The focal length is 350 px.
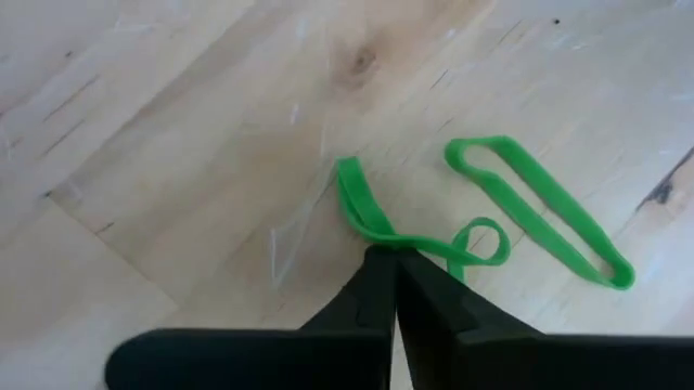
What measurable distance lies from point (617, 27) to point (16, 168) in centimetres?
17.4

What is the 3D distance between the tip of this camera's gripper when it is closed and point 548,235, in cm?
5.3

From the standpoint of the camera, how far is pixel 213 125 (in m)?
0.093

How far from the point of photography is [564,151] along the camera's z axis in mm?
109

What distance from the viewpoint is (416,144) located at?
102 millimetres

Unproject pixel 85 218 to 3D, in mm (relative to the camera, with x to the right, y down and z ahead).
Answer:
(-69, 5, 91)

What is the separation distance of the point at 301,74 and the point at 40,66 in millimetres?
64

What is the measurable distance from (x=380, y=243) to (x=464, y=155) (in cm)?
3.6

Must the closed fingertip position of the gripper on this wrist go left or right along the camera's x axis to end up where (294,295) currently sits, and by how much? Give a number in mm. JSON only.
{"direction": "left", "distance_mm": 26}

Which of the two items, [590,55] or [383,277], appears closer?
[383,277]

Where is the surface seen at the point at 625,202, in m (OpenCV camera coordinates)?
(0.090, 0.001, 0.114)

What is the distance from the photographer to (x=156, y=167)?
0.092 m

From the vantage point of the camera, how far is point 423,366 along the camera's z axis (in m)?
0.068

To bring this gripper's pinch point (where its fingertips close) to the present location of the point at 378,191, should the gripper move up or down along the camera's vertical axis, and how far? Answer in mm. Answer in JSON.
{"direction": "up", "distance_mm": 21}

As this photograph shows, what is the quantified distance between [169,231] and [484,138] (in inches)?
3.66

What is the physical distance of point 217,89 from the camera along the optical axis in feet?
0.303

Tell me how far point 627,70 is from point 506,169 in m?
0.051

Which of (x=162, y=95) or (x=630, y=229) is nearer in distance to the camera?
(x=162, y=95)

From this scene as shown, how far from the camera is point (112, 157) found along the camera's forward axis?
9.0cm

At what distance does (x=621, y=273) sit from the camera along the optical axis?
11.6cm

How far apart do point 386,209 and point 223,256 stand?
4.7 cm

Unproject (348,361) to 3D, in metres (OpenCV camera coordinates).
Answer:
(0.000, 0.016, 0.035)

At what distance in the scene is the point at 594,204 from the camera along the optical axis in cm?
11.2

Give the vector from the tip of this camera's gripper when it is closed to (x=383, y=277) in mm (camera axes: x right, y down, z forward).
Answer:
(-3, -1, -31)

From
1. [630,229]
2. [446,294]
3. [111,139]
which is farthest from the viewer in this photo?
[630,229]

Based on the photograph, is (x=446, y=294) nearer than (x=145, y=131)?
Yes

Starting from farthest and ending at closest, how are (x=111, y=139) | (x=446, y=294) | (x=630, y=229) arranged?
(x=630, y=229), (x=111, y=139), (x=446, y=294)
